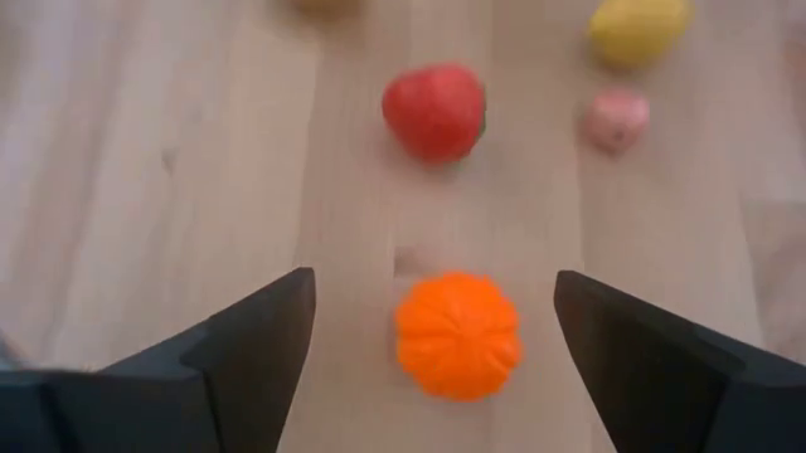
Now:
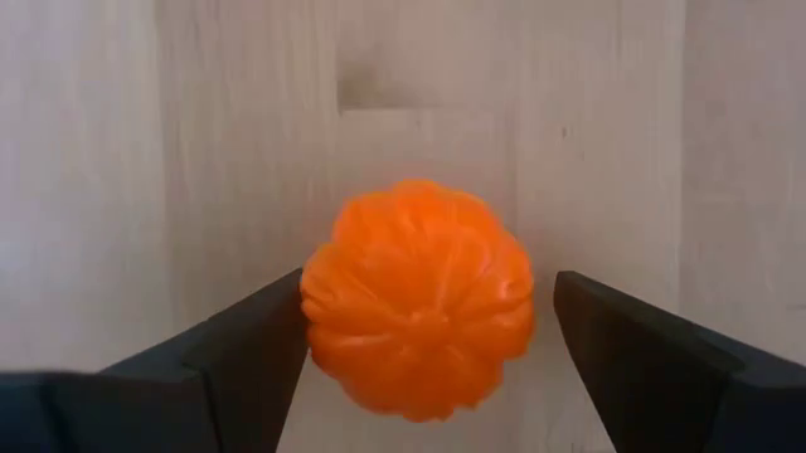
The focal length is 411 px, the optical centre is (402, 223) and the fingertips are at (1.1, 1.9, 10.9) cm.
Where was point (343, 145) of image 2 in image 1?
[395, 294]
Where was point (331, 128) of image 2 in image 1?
[390, 283]
